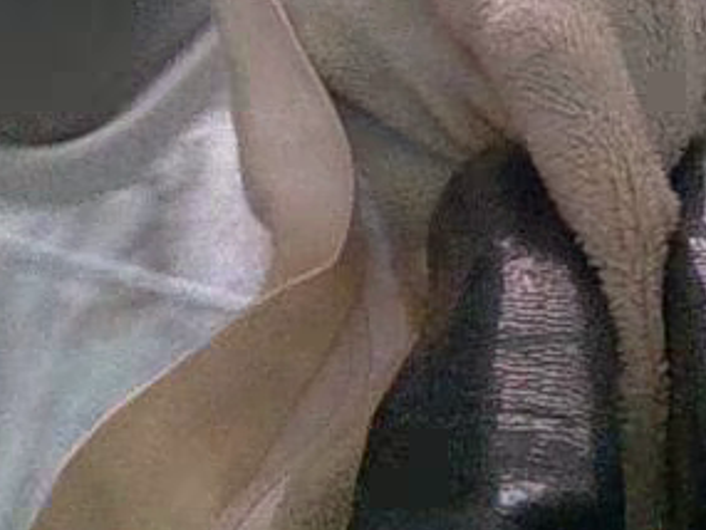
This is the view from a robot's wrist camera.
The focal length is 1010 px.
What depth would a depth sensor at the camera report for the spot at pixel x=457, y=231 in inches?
3.1 in
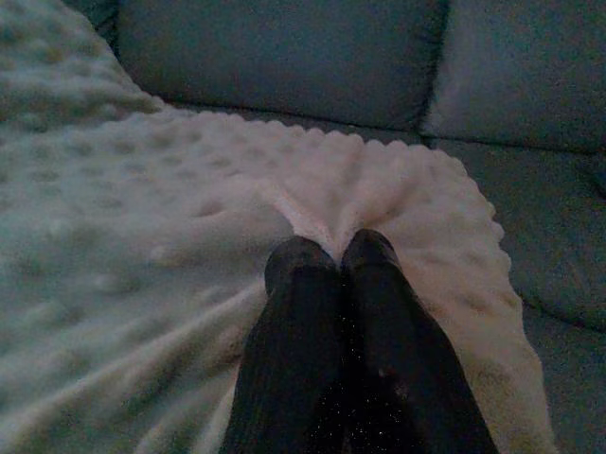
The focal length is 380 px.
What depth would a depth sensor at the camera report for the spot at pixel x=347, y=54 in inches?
22.8 in
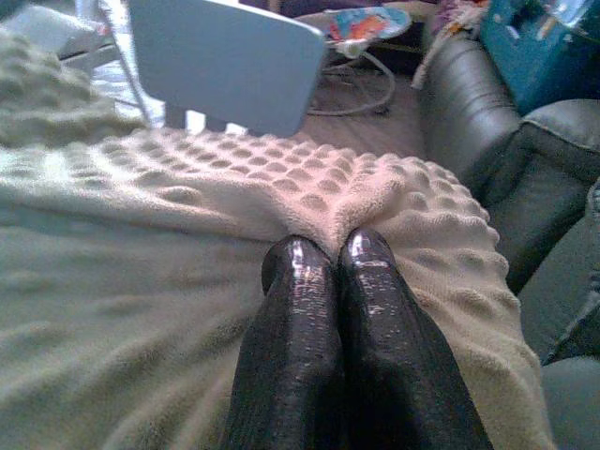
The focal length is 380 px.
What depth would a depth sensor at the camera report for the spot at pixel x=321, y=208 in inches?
4.3 in
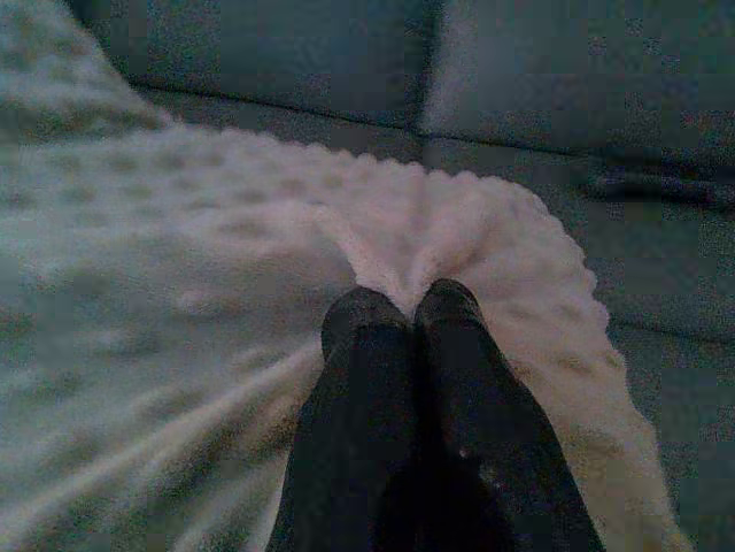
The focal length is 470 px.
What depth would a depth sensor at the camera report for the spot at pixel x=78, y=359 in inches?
3.6 in
